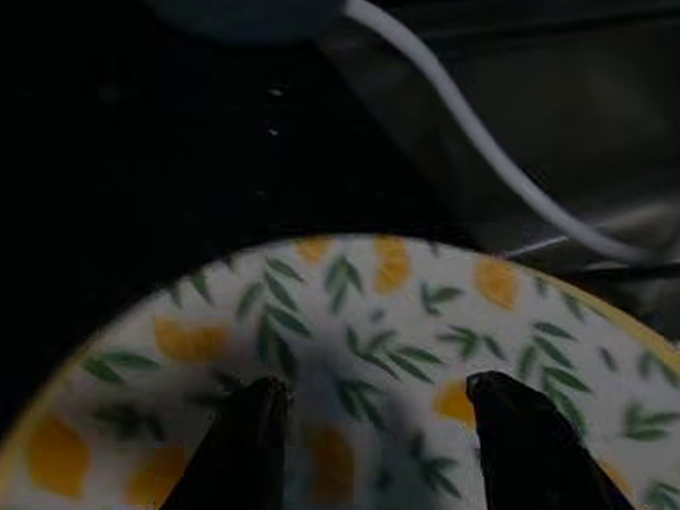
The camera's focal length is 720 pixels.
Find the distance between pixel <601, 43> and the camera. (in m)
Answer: 0.462
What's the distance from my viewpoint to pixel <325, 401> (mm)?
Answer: 172
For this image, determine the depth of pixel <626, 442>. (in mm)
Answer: 188
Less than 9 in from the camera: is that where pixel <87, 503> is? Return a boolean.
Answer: True
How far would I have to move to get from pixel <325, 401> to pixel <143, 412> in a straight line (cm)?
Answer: 4.3
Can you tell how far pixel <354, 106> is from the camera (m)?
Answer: 0.317
